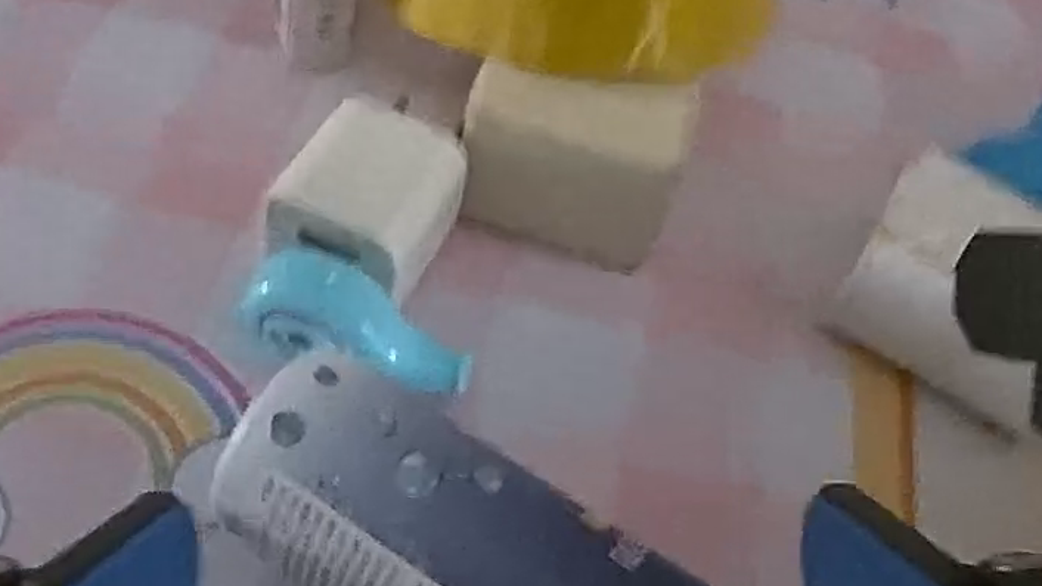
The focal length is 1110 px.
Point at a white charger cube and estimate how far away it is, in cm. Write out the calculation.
Position in the image: (374, 183)
Endpoints: (291, 164), (450, 229)
Span in the image = sqrt((450 - 291)^2 + (229 - 164)^2) = 172 px
Physical span: about 3.0 cm
Distance = focal length * physical span / span in the image = 1110 * 3.0 / 172 = 19.4 cm
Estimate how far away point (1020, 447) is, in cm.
20.2
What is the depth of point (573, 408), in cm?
19.2
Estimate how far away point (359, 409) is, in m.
0.15
